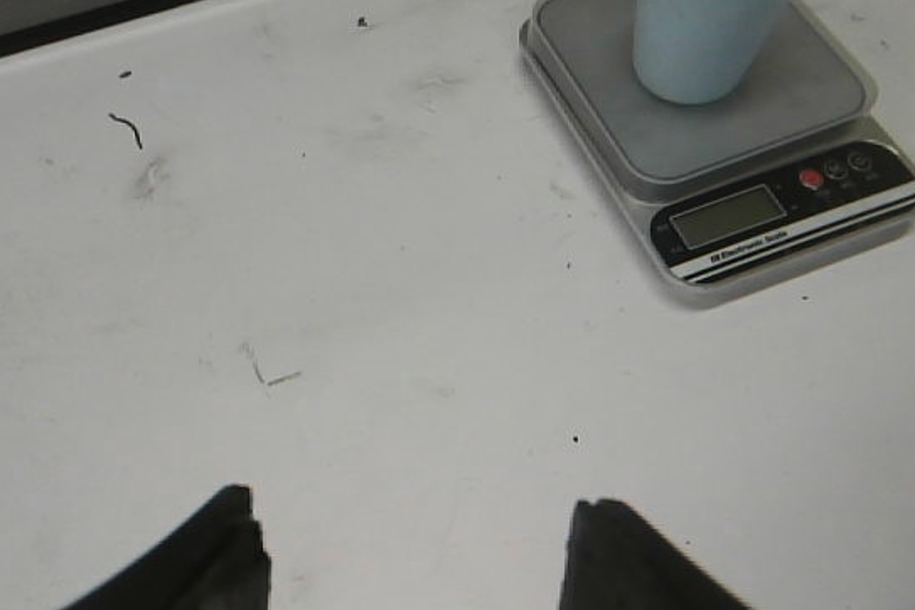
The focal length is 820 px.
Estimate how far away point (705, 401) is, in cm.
38.8
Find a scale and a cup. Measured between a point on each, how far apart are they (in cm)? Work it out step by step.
Scale: pixel (749, 189), depth ≈ 41.8 cm
Cup: pixel (695, 41), depth ≈ 38.3 cm
Difference in the image plane ≈ 7.2 cm
Depth difference = 41.8 - 38.3 = 3.5 cm
Distance = sqrt(difference in the image plane^2 + depth difference^2) = sqrt(7.2^2 + 3.5^2) = 8.0 cm
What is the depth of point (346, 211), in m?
0.449
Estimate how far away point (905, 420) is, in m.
0.379
